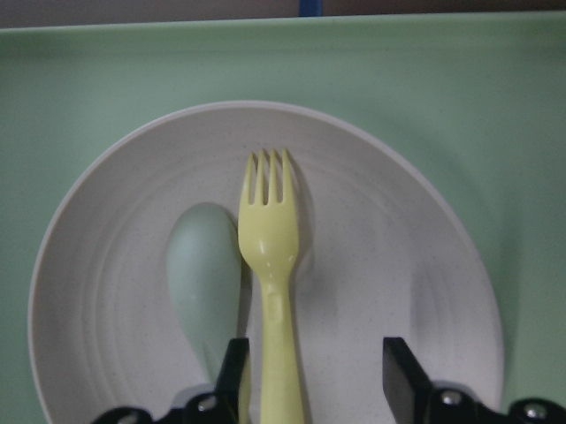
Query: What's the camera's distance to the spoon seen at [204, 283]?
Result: ~18.1 cm
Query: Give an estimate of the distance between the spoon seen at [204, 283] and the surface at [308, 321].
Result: ~4.9 cm
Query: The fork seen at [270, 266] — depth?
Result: ~17.4 cm
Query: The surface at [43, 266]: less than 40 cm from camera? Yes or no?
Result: yes
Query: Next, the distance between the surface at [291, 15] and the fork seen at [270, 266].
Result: ~11.2 cm
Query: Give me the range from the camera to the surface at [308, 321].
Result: ~18.5 cm
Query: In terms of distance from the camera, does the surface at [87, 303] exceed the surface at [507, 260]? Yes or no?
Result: yes
